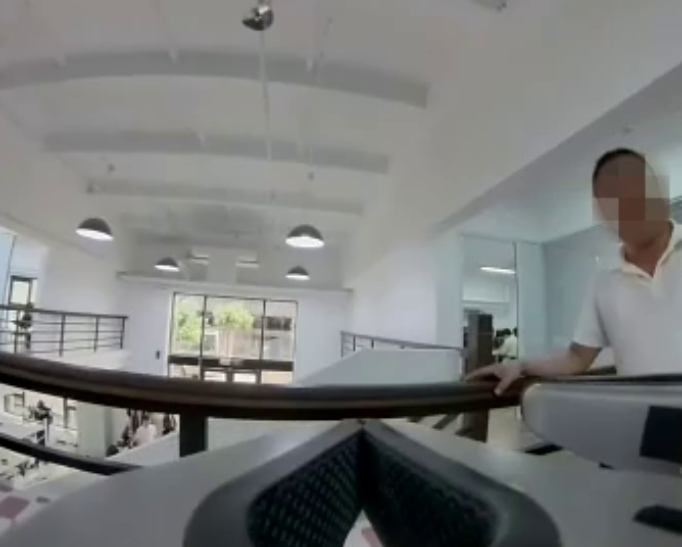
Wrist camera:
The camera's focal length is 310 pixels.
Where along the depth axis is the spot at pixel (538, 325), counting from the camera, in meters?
Roughly 3.494 meters.
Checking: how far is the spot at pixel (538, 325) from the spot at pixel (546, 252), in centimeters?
approx 101.8 centimeters
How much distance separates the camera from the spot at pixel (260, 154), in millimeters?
4042 millimeters from the camera.
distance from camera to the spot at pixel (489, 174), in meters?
2.133 meters or so.
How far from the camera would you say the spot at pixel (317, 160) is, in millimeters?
It's 4145 millimeters away.
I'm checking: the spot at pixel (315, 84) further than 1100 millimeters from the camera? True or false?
true
